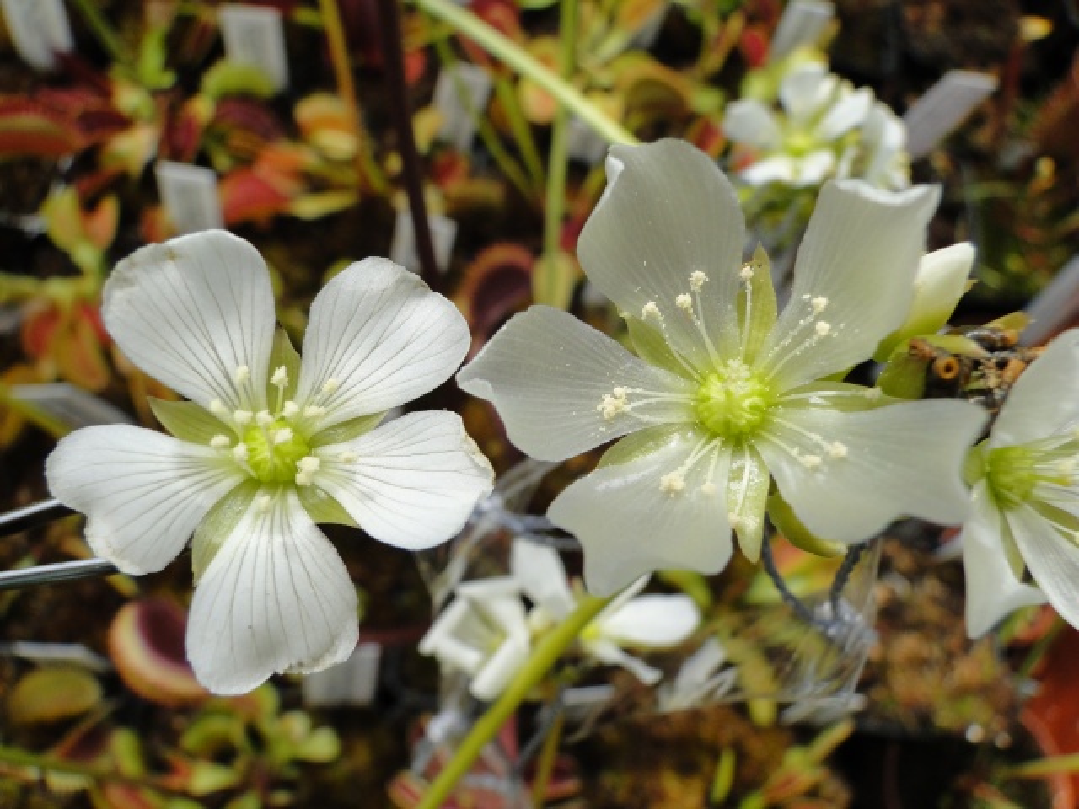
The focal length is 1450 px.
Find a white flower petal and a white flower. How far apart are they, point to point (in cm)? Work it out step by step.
White flower petal: pixel (569, 385), depth ≈ 7.3 cm
White flower: pixel (725, 373), depth ≈ 7.8 cm
Offset across the image ≈ 0.9 cm
Depth offset = 7.8 − 7.3 = 0.5 cm
Total distance = √(offset across the image² + depth offset²) = √(0.9² + 0.5²) = 1.0 cm
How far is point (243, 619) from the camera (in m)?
0.07
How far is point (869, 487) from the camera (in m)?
0.07
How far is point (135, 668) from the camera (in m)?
0.11
